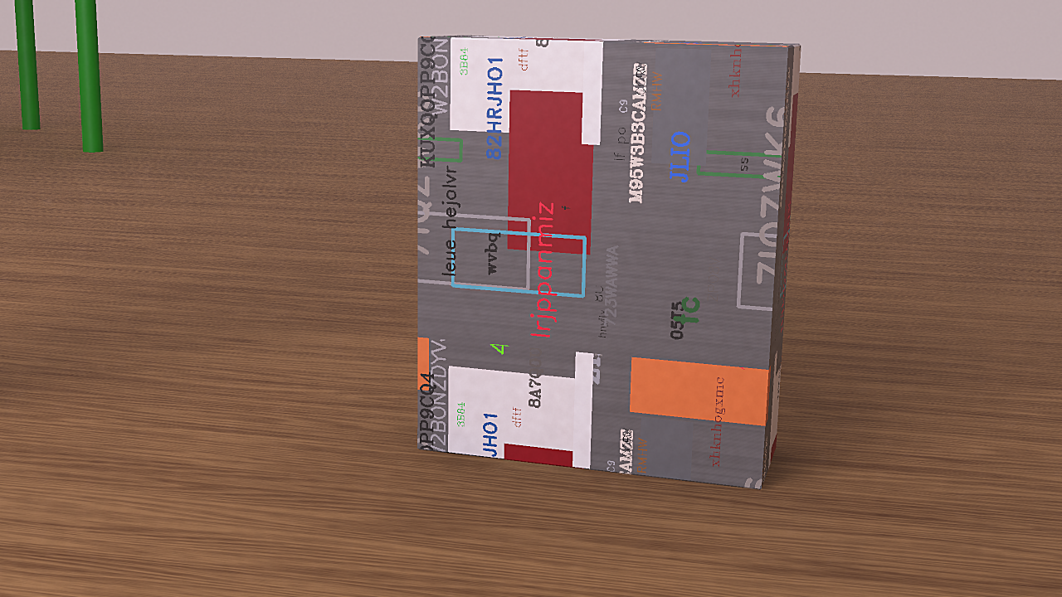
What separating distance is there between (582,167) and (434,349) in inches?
4.44

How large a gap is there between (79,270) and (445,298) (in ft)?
1.739

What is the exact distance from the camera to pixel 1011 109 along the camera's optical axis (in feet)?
10.400

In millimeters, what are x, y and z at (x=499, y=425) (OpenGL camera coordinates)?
(-15, -60, -611)

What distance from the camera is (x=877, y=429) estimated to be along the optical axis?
26.39 inches

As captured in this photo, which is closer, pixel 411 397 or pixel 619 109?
pixel 619 109

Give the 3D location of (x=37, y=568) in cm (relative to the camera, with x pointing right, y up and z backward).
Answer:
(-18.4, -10.1, -48.6)

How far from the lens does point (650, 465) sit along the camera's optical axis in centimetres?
59.3

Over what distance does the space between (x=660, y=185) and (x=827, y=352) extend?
0.300 metres

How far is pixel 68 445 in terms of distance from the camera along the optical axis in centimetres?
62.2

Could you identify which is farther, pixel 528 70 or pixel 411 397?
pixel 411 397

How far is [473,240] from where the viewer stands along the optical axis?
1.955 ft

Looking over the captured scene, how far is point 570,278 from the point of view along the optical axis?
58.6cm

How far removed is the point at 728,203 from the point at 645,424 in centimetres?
10.8

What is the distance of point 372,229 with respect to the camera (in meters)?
1.251

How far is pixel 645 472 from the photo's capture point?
0.595 m

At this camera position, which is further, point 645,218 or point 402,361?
point 402,361
